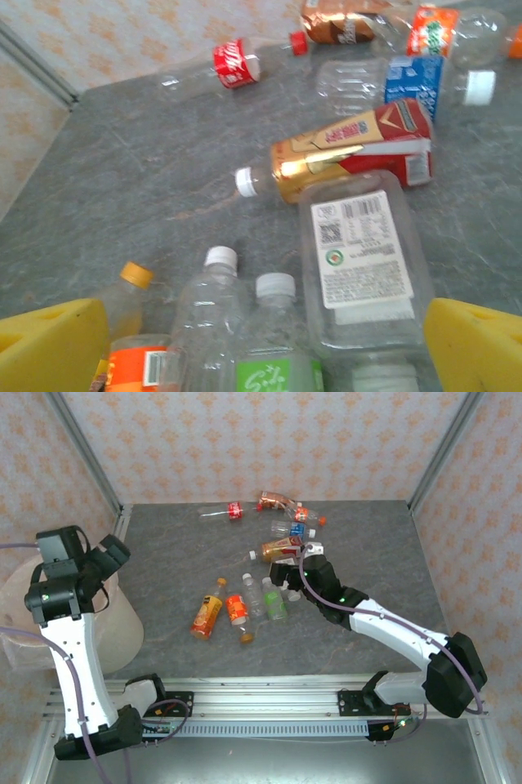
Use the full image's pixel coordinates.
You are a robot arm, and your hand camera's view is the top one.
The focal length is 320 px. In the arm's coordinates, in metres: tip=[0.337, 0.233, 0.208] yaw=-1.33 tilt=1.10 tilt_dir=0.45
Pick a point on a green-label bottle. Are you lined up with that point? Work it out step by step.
Green-label bottle: at (273, 359)
Spot straight below the gripper: (353, 369)
Offset right in the image ≈ -0.049 m
Offset up in the image ≈ 0.006 m
Image right, in the arm's axes = (cos(yaw), sin(yaw)) = (cos(-1.33), sin(-1.33)) = (0.238, -0.971)
Image up, in the arm's axes = (-sin(yaw), cos(yaw)) = (0.971, 0.238)
Move = offset right × image right + offset up × image up = -0.049 × (0.238, -0.971) + 0.006 × (0.971, 0.238) = (-0.006, 0.049) m
Goal = tip + move = (0.337, 0.233) + (-0.006, 0.049) = (0.331, 0.282) m
Distance to move = √((-0.006)² + 0.049²) = 0.049 m
Lined up (within 0.02 m)? 0.049 ≥ 0.02, so no
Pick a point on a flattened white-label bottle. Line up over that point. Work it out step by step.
Flattened white-label bottle: at (363, 261)
Spot straight below the gripper: (353, 369)
Offset right in the image ≈ 0.020 m
Offset up in the image ≈ 0.067 m
Image right, in the arm's axes = (cos(yaw), sin(yaw)) = (cos(-1.33), sin(-1.33)) = (0.238, -0.971)
Image up, in the arm's axes = (-sin(yaw), cos(yaw)) = (0.971, 0.238)
Move = offset right × image right + offset up × image up = 0.020 × (0.238, -0.971) + 0.067 × (0.971, 0.238) = (0.070, -0.003) m
Goal = tip + move = (0.337, 0.233) + (0.070, -0.003) = (0.407, 0.230) m
Distance to move = √(0.070² + (-0.003)²) = 0.070 m
Already lined up (within 0.02 m)? 0.070 ≥ 0.02, so no
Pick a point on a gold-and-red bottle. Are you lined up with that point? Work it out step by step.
Gold-and-red bottle: at (350, 150)
Spot straight below the gripper: (353, 369)
Offset right in the image ≈ 0.028 m
Offset up in the image ≈ 0.161 m
Image right, in the arm's axes = (cos(yaw), sin(yaw)) = (cos(-1.33), sin(-1.33)) = (0.238, -0.971)
Image up, in the arm's axes = (-sin(yaw), cos(yaw)) = (0.971, 0.238)
Move = offset right × image right + offset up × image up = 0.028 × (0.238, -0.971) + 0.161 × (0.971, 0.238) = (0.163, 0.011) m
Goal = tip + move = (0.337, 0.233) + (0.163, 0.011) = (0.500, 0.244) m
Distance to move = √(0.163² + 0.011²) = 0.163 m
Lined up (within 0.02 m)? 0.163 ≥ 0.02, so no
